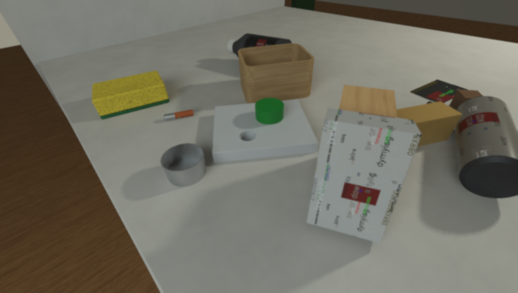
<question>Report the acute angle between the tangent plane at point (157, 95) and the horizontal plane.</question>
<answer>~90 deg</answer>
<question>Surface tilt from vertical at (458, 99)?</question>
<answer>~0 deg</answer>
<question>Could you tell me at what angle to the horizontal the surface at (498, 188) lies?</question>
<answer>~90 deg</answer>
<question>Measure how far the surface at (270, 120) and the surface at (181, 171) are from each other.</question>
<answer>~13.8 cm</answer>
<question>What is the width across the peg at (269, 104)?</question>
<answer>~4.1 cm</answer>
